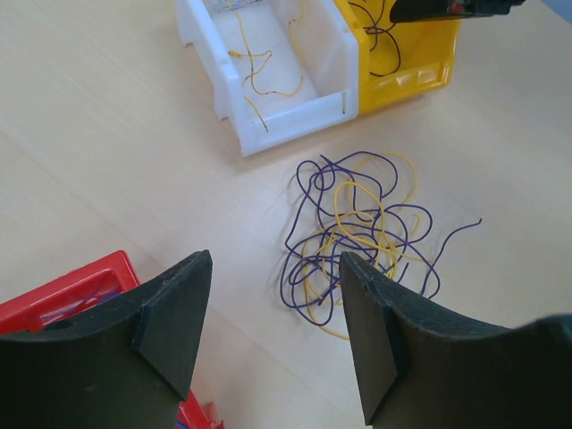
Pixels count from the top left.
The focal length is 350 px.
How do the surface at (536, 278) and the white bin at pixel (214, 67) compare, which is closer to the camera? the white bin at pixel (214, 67)
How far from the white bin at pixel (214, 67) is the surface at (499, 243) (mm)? 325 mm
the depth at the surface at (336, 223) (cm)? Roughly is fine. 33 cm
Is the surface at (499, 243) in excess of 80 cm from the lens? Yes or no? no
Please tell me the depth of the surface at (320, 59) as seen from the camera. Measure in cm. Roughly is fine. 33 cm
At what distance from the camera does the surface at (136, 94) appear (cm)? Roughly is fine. 32 cm
